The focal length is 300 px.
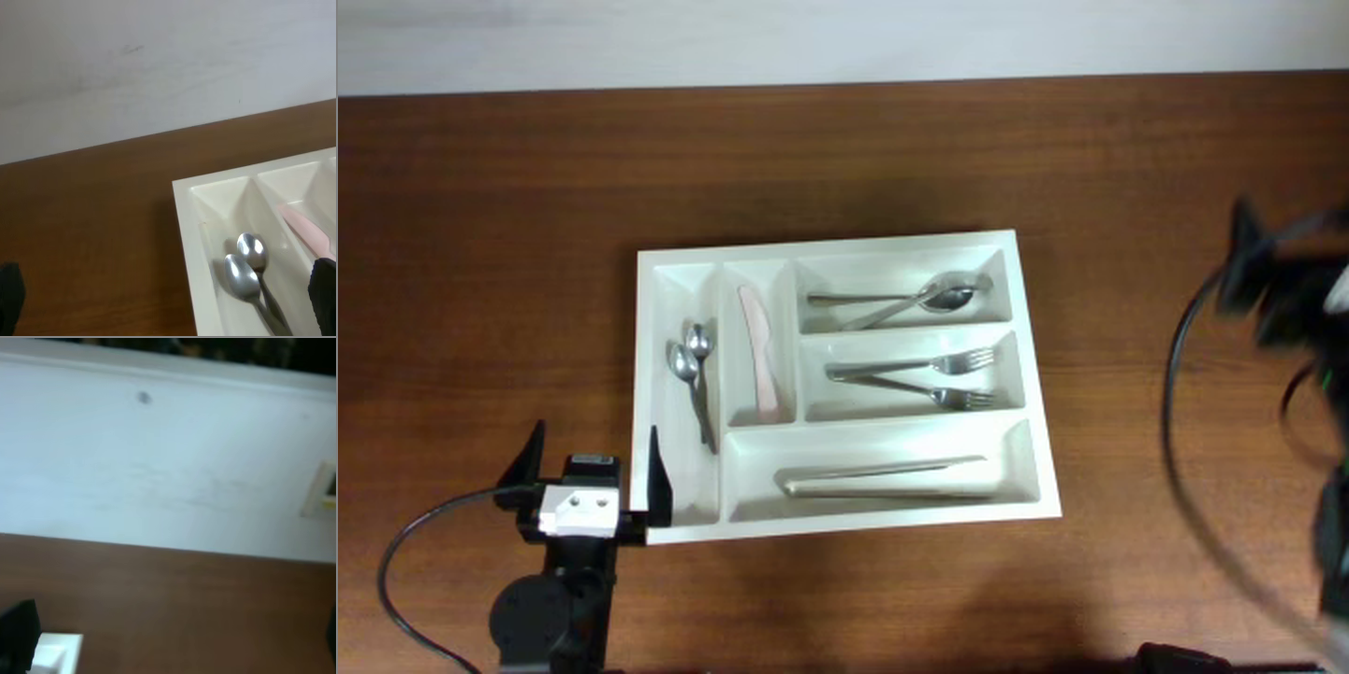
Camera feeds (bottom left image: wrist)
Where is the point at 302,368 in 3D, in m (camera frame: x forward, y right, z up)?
(0.490, 0.224, 0.229)

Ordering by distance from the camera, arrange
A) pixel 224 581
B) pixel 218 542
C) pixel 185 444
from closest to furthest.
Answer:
pixel 185 444, pixel 224 581, pixel 218 542

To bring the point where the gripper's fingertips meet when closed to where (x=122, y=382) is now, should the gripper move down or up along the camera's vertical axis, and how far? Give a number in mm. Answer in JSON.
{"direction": "up", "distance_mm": 234}

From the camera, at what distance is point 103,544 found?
67.4 centimetres

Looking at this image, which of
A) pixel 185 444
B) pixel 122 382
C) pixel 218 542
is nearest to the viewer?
pixel 122 382

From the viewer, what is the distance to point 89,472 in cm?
58.7

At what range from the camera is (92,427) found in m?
0.535

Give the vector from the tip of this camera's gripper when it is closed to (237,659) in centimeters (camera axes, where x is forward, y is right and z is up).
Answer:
(40.1, 11.2, -22.0)

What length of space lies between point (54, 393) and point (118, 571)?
349 mm

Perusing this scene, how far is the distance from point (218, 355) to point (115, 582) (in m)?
0.448

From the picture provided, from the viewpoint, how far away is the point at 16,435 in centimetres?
54.6

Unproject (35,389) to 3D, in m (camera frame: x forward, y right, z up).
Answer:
(0.501, -0.215, 0.190)

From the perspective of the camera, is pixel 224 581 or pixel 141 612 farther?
pixel 224 581

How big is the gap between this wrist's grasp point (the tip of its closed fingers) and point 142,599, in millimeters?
500

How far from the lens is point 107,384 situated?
1.622ft

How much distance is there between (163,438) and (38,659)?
399mm

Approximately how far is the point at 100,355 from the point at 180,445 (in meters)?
0.196

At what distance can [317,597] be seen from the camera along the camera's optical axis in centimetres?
61.4

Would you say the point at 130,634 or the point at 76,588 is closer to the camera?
the point at 130,634

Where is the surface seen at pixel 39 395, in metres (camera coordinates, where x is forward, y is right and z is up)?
(0.506, -0.211, 0.183)

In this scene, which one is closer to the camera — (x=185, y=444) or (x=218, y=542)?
(x=185, y=444)

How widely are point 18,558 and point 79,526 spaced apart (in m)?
0.131

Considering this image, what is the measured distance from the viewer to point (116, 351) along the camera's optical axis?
1.618 ft

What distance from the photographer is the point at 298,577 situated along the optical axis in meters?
0.654

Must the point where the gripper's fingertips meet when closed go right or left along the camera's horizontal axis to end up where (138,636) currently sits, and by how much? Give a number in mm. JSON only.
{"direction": "left", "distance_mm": 53}

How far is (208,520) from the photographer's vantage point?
645 millimetres

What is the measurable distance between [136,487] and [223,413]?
217 millimetres
